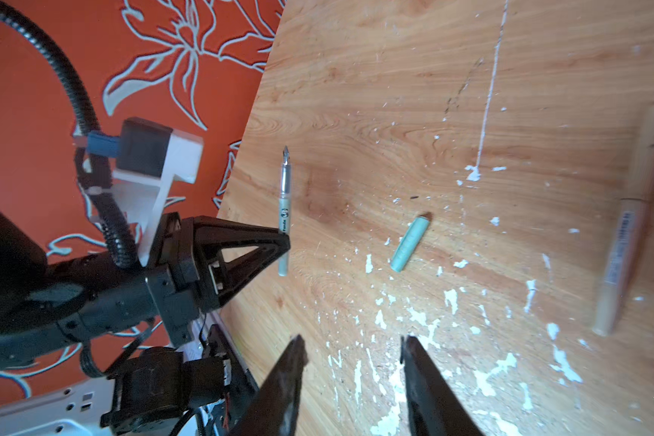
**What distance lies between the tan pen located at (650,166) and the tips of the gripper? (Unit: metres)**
0.213 metres

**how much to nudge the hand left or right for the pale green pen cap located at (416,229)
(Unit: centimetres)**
6.4 centimetres to the right

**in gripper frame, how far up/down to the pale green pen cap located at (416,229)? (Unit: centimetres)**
4.4 centimetres down

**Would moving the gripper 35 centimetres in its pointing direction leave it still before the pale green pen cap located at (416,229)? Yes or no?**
No

